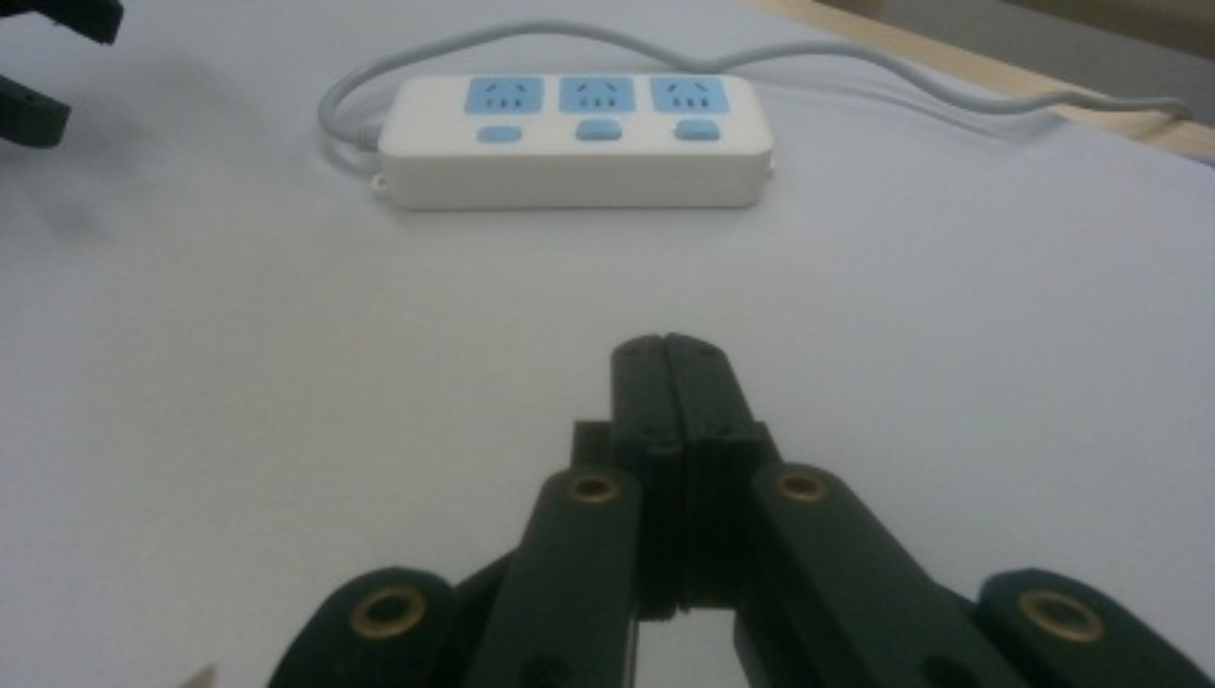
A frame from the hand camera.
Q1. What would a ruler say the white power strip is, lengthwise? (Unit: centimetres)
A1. 16.4 centimetres.

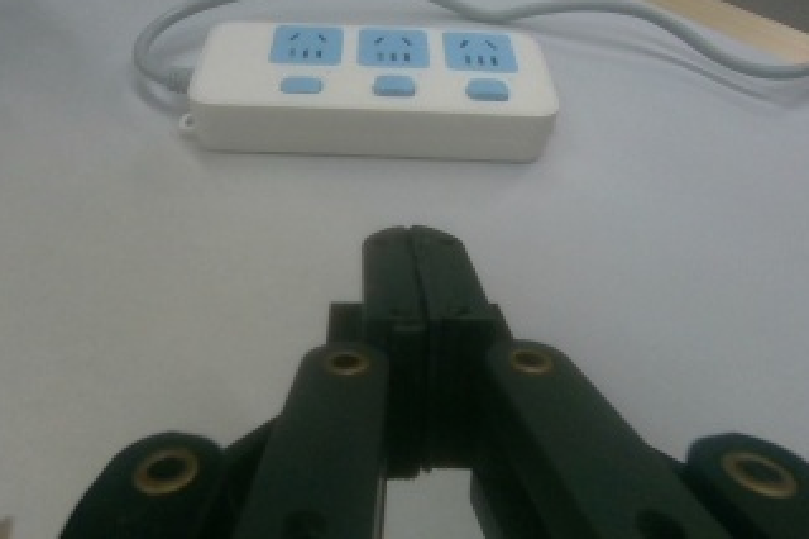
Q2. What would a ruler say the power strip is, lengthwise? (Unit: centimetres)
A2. 16.6 centimetres.

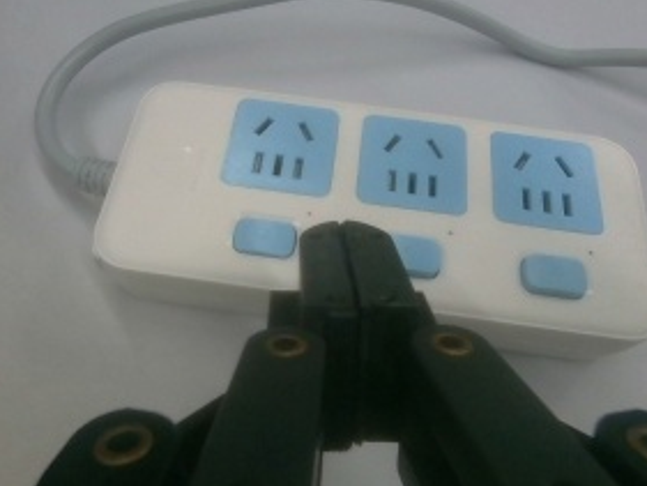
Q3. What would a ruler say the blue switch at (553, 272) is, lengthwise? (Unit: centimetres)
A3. 1.9 centimetres.

